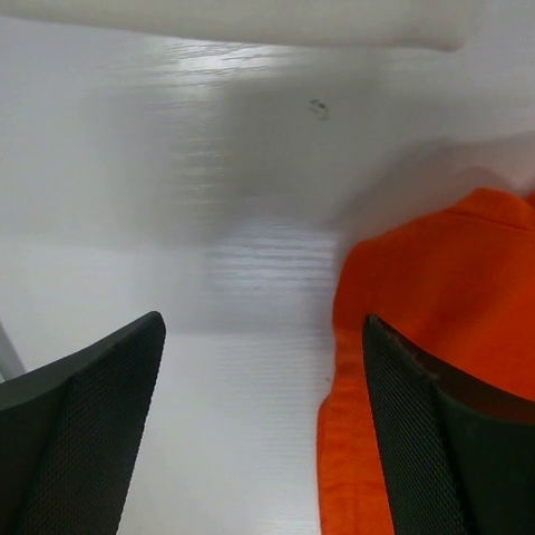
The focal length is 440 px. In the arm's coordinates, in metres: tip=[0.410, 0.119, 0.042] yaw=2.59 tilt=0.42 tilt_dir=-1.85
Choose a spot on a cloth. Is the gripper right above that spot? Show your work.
Cloth: at (498, 281)
Where the gripper would land: (270, 283)
Error right in the picture ≈ 0.085 m
Error up in the picture ≈ 0.007 m
Picture right, in the arm's axes = (cos(yaw), sin(yaw)) = (cos(2.59), sin(2.59)) = (-0.852, 0.524)
Picture up, in the arm's axes = (-sin(yaw), cos(yaw)) = (-0.524, -0.852)
Move = error right × picture right + error up × picture up = 0.085 × (-0.852, 0.524) + 0.007 × (-0.524, -0.852) = (-0.076, 0.039) m
Target = tip + move = (0.410, 0.119) + (-0.076, 0.039) = (0.334, 0.158) m
Distance to move = √((-0.076)² + 0.039²) = 0.085 m
Lined up (within 0.02 m)? 0.085 ≥ 0.02, so no
